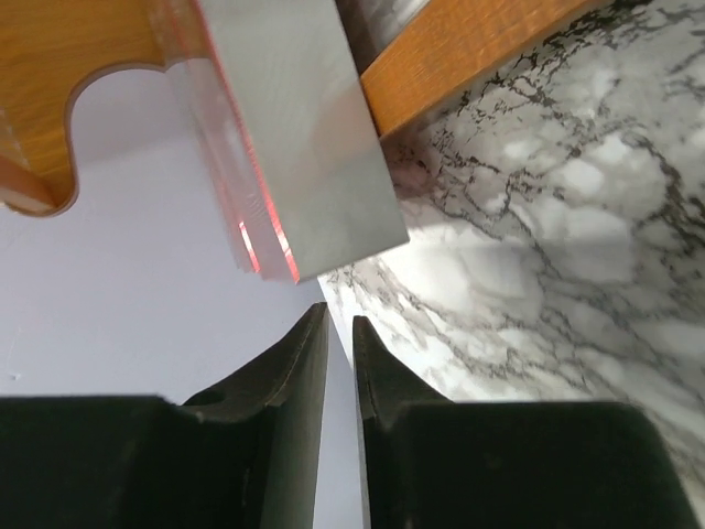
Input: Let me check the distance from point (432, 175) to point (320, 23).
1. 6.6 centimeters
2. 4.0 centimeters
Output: 1
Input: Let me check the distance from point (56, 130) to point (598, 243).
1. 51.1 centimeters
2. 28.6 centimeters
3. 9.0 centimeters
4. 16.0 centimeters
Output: 2
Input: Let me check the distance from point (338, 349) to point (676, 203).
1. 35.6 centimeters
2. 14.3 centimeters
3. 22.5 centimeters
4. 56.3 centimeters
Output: 1
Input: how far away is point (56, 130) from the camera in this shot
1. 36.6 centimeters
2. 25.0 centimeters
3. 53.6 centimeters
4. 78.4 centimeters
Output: 2
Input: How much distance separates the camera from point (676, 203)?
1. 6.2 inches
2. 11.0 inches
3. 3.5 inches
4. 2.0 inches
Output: 3
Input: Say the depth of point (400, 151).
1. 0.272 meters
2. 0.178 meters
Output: 2
